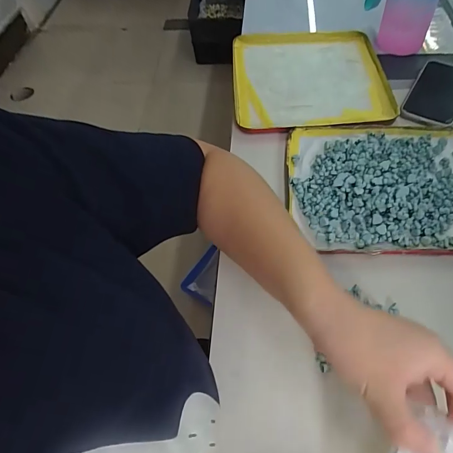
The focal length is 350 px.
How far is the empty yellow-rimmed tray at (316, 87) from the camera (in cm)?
56.6
